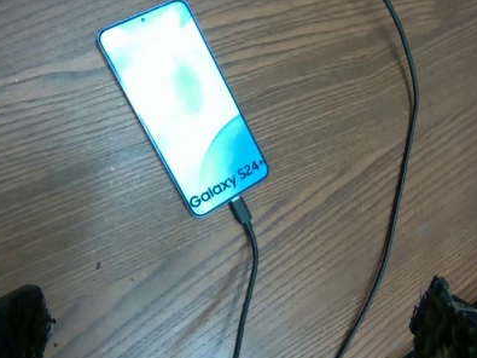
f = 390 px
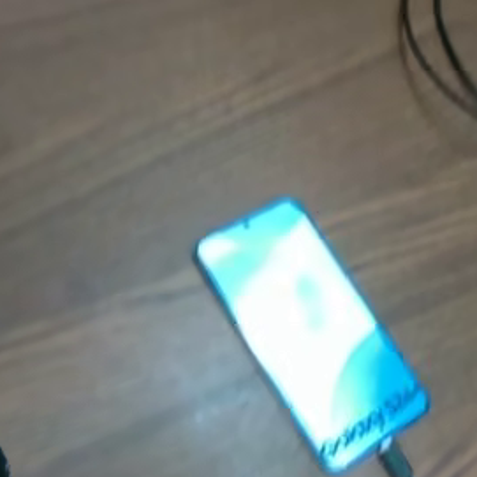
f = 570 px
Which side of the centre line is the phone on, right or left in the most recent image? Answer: Right.
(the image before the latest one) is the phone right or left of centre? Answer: Left.
